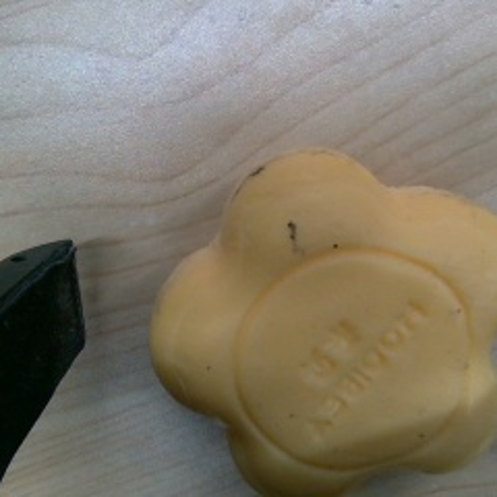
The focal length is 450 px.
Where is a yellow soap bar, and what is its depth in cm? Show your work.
Location: (332, 315)
Endpoints: (159, 301), (490, 352)
Size in pixels = √((490 - 159)² + (352 - 301)²) = 335 px
Actual size ≈ 5.5 cm
Depth = focal length · actual size / size in pixels = 450 · 5.5 / 335 = 7.4 cm
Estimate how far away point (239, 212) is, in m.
0.07
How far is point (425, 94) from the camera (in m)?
0.09
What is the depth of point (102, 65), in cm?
9.1
